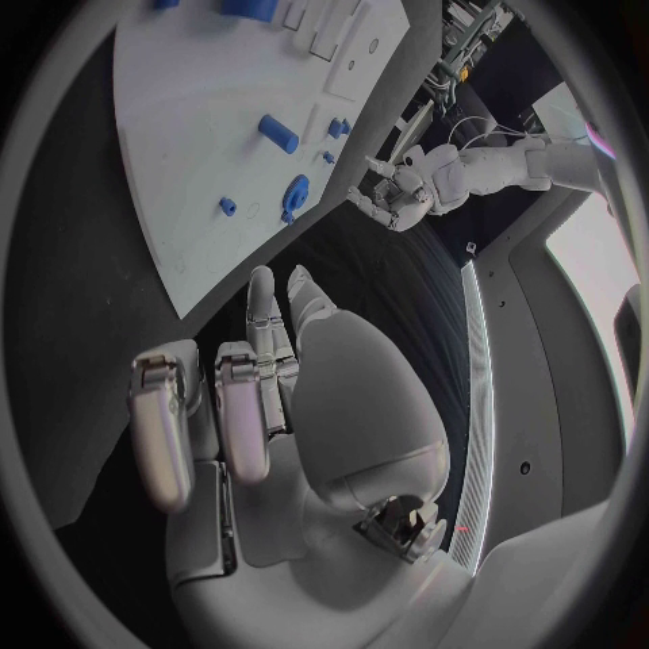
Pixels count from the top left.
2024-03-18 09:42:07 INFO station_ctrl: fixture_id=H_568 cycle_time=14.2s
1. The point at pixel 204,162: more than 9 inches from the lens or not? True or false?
False
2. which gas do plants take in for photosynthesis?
Carbon dioxide
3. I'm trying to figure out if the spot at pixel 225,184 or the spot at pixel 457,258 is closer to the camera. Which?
The spot at pixel 225,184
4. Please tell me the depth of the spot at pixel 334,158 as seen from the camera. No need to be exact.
13 inches
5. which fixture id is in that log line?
H_568
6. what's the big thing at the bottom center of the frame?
It's a light grey robotic hand with jointed fingers.
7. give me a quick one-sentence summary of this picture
A fisheye wrist view shows a grey robot hand near a white surface with blue parts on it, with another robotic arm and hand in the background.
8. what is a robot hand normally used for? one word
Grasping
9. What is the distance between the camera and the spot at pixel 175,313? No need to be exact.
8 inches
